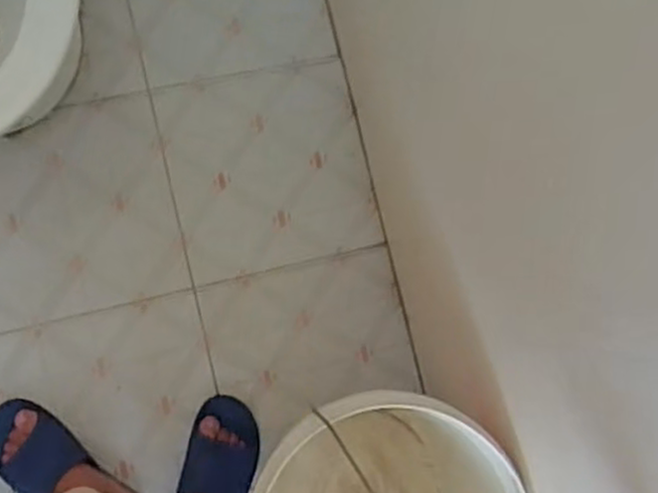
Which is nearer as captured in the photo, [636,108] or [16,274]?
[636,108]

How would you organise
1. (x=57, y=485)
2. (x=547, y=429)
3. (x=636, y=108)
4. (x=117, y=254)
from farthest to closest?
(x=117, y=254), (x=57, y=485), (x=547, y=429), (x=636, y=108)

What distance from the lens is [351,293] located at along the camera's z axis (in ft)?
3.690

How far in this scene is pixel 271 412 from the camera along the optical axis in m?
1.089

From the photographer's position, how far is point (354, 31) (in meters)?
1.124

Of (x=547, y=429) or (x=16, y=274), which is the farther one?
(x=16, y=274)

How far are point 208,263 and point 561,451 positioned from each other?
0.569m

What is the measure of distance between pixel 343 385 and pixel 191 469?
0.804 feet

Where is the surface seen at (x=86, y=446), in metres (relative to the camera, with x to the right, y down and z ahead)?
(-0.339, 0.280, 1.045)

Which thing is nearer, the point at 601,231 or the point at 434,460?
the point at 601,231

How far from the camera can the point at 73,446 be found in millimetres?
1001

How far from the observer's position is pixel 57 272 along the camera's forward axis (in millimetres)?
1065

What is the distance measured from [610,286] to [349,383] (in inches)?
20.79

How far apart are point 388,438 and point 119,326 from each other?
1.370 ft

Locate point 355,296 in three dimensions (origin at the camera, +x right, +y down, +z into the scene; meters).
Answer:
(0.040, 0.076, 1.125)

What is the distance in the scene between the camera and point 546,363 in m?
0.743

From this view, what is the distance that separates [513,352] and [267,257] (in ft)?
1.439

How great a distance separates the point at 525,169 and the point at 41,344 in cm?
70.0

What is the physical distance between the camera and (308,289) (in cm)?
111.6

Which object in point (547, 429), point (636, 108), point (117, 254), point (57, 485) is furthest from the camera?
point (117, 254)

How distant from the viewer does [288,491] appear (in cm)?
104.0

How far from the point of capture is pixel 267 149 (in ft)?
3.678

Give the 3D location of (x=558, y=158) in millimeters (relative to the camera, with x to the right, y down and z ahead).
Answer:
(224, -86, 728)
